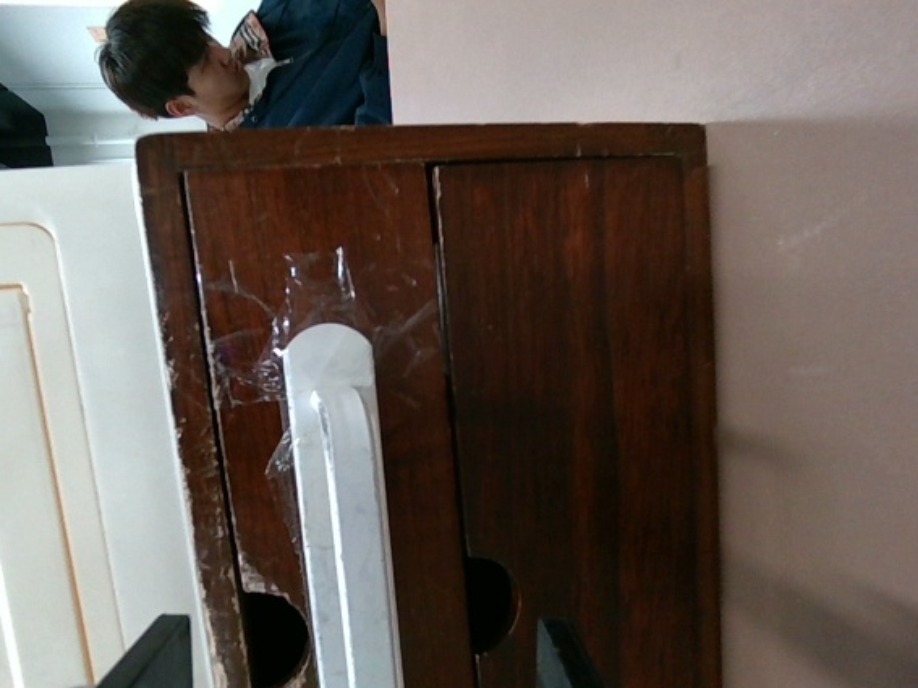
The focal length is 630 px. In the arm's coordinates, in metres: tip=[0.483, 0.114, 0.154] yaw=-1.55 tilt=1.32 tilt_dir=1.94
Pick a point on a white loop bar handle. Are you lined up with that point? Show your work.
White loop bar handle: pixel (342, 517)
Spot straight below the gripper: (856, 490)
Gap right in the picture ≈ -0.029 m
Gap up in the picture ≈ 0.004 m
Picture right, in the arm's axes = (cos(yaw), sin(yaw)) = (cos(-1.55), sin(-1.55)) = (0.021, -1.000)
Picture up, in the arm's axes = (-sin(yaw), cos(yaw)) = (1.000, 0.021)
Move = gap right × picture right + gap up × picture up = -0.029 × (0.021, -1.000) + 0.004 × (1.000, 0.021) = (0.003, 0.029) m
Target = tip + move = (0.483, 0.114) + (0.003, 0.029) = (0.486, 0.143) m
Length of the move = √(0.003² + 0.029²) = 0.029 m
Lined up (within 0.02 m)? 0.029 ≥ 0.02, so no
